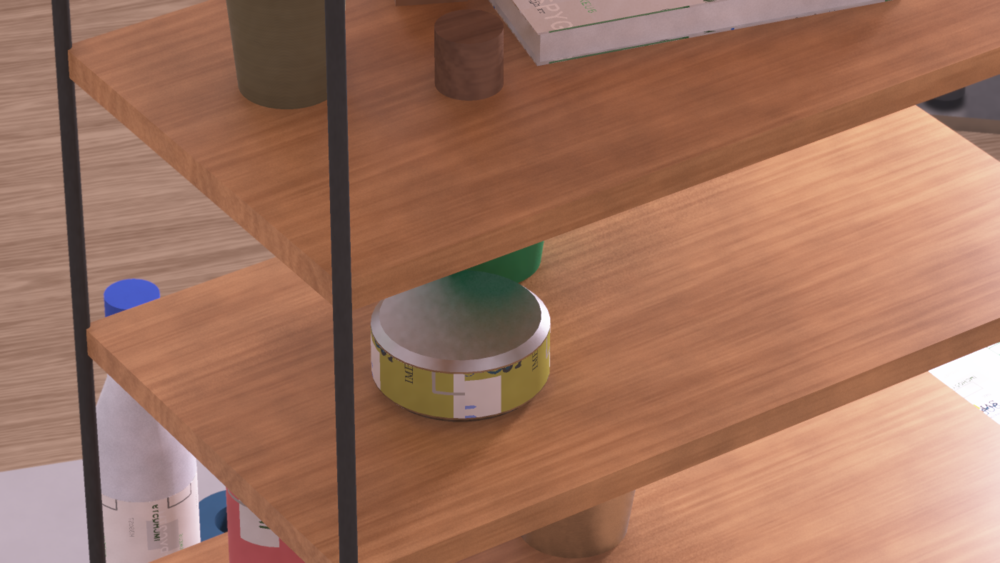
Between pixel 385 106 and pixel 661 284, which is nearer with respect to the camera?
pixel 385 106

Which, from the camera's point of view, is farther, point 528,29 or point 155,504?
point 155,504

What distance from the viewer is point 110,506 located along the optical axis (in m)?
2.250

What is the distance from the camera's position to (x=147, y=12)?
4472 millimetres

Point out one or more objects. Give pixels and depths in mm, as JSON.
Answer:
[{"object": "cylinder", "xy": [468, 54], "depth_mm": 1863}]

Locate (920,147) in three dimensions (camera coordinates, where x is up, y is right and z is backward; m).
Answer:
(0.070, 0.219, -2.142)

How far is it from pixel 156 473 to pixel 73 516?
204 millimetres

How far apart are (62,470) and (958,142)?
621mm

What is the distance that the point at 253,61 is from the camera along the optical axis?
6.100ft

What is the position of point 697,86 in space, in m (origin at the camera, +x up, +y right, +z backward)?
(0.089, 0.090, -1.887)

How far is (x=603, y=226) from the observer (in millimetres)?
2078

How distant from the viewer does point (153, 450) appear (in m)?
2.230

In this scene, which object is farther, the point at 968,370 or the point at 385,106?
the point at 968,370

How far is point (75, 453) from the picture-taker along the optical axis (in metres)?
3.786

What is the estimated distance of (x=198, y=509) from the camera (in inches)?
94.45

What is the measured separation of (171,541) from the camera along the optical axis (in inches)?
89.12

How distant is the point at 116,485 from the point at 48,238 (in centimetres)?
187.3

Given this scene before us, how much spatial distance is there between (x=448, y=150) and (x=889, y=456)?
43.7 cm
